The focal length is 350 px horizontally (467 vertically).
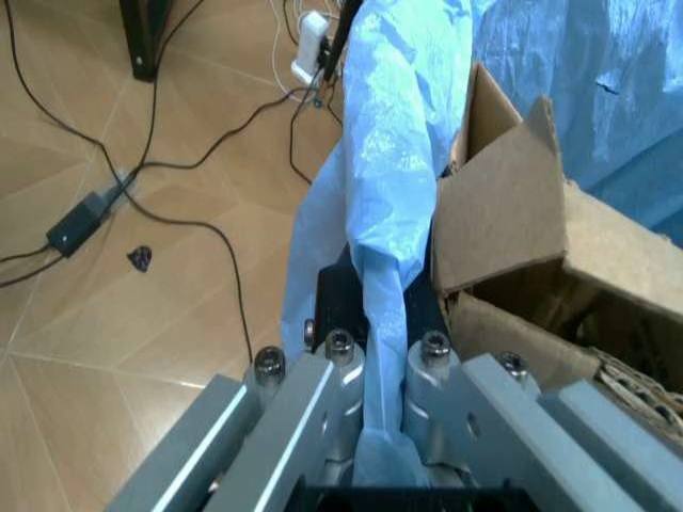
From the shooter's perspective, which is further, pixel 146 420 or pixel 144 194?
pixel 144 194

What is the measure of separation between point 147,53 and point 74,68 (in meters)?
0.221

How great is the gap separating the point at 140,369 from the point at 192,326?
0.127 meters

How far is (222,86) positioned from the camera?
3.696 feet

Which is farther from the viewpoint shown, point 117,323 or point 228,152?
point 228,152

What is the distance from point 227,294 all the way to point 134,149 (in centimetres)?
41.8

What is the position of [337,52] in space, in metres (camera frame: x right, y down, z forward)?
(-0.012, -0.481, 1.072)

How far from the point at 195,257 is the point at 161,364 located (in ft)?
0.708

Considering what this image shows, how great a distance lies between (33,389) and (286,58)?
103.3cm

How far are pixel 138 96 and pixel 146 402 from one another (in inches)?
26.85

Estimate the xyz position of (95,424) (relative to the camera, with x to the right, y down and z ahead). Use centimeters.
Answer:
(-50.8, 25.4, 70.5)

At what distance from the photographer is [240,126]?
1087 millimetres

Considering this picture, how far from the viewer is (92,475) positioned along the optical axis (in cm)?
67.3

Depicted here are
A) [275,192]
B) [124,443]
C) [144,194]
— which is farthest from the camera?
[275,192]

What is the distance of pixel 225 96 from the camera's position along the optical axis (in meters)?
1.115

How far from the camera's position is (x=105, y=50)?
3.434ft

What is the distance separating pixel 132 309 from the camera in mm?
804

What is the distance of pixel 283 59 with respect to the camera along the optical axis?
125.3cm

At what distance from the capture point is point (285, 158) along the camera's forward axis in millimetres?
1092

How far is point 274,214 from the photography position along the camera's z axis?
3.298 ft

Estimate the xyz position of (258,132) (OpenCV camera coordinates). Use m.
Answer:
(-0.263, -0.301, 1.097)

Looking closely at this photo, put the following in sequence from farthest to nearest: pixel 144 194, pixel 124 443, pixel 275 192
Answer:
pixel 275 192, pixel 144 194, pixel 124 443
